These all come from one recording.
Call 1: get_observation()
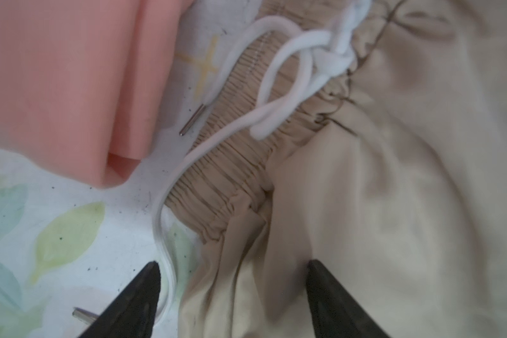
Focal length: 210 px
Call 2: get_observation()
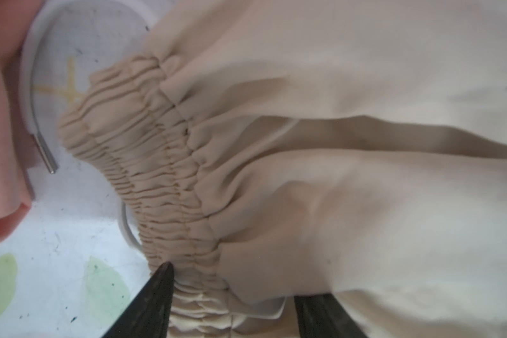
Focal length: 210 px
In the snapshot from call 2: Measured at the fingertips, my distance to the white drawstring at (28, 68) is 5.0in.
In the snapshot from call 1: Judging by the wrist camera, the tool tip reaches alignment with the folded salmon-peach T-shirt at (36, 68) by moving up.
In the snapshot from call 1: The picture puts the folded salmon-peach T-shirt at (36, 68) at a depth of 2.9in.
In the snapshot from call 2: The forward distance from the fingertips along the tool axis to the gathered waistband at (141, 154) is 0.7in.
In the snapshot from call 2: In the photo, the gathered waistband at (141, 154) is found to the left of the gripper.
